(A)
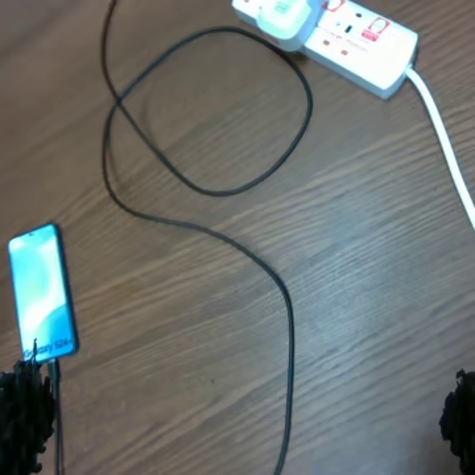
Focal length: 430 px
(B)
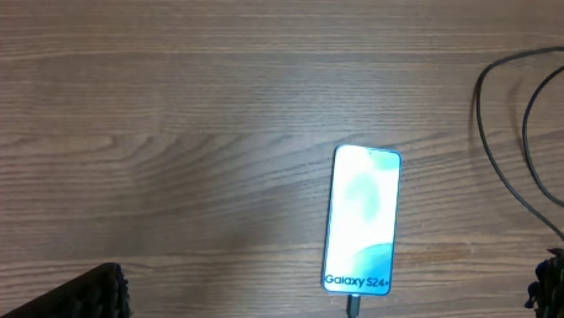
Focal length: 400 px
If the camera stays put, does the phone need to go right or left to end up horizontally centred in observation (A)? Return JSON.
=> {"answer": "right"}
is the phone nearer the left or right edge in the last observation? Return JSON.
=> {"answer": "right"}
